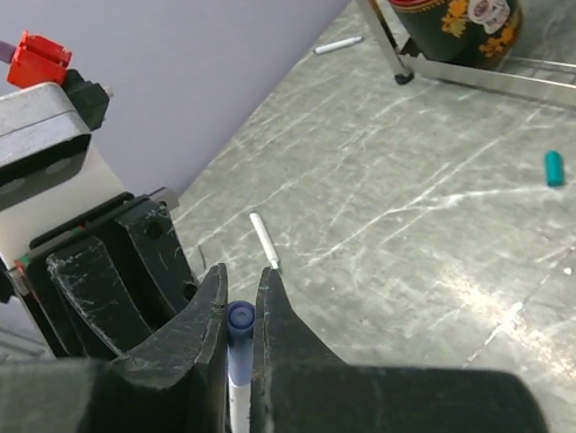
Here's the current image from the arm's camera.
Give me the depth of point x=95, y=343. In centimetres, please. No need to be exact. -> 19 centimetres.
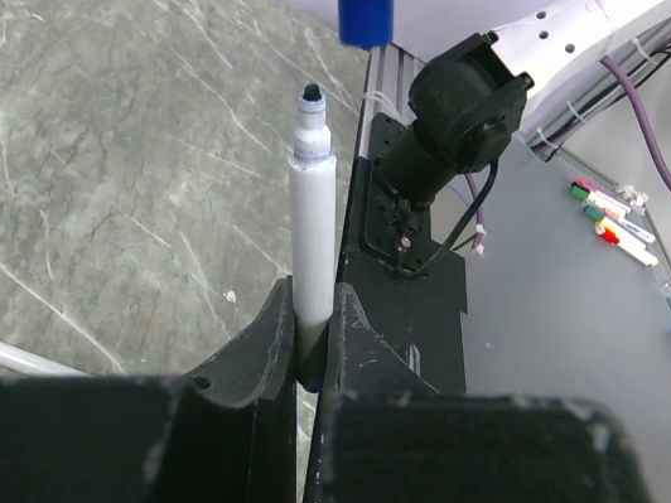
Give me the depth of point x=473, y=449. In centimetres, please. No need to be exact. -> 3 centimetres.
